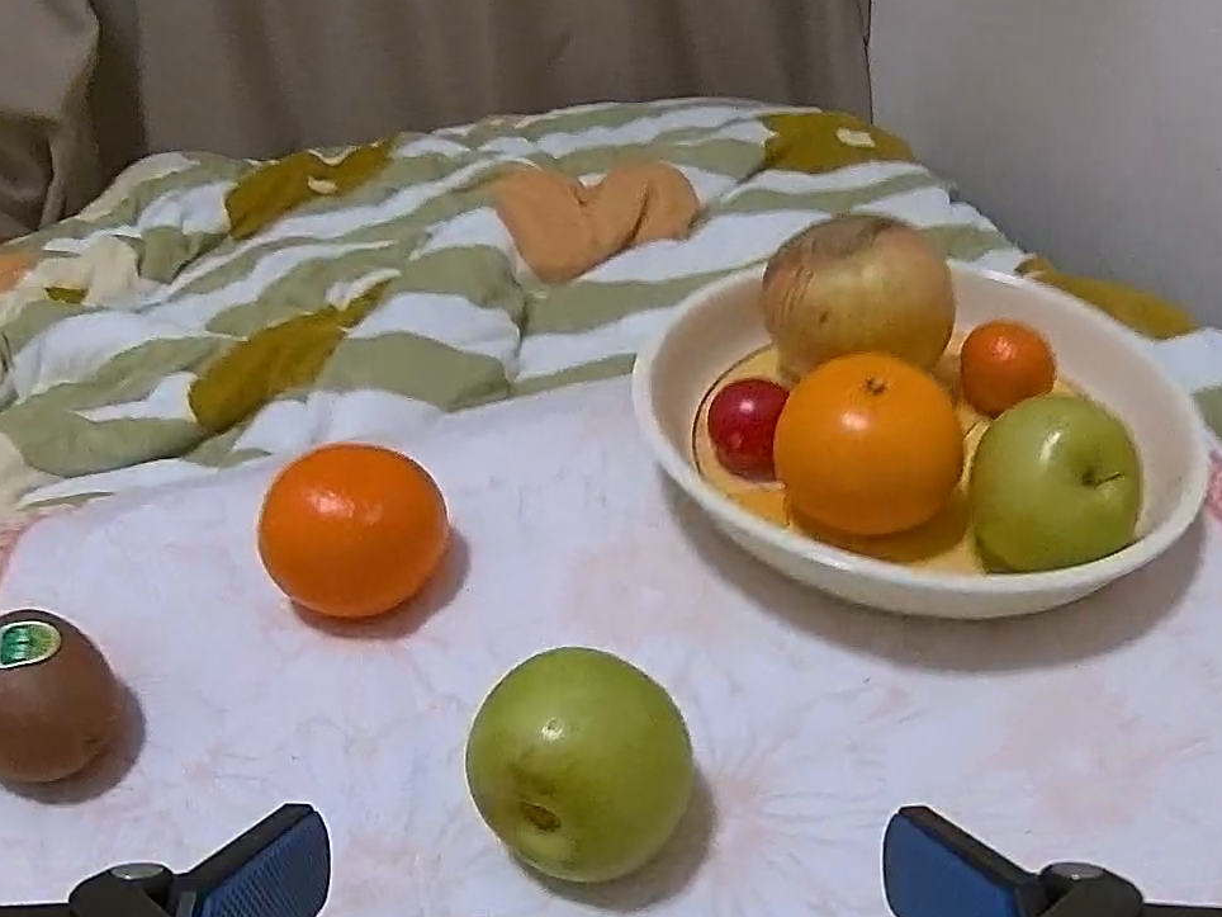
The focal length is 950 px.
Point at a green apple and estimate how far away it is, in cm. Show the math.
Location: (578, 761)
Opposite edges: (483, 702), (677, 831)
Size in pixels = sqrt((677 - 483)**2 + (831 - 702)**2) = 233 px
Actual size ~ 5.1 cm
Depth = focal length * actual size / size in pixels = 950 * 5.1 / 233 = 20.8 cm
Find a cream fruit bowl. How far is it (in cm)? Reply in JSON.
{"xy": [1174, 524], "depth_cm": 24.2}
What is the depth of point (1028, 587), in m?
0.230
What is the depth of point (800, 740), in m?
0.246
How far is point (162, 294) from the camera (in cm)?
93.4
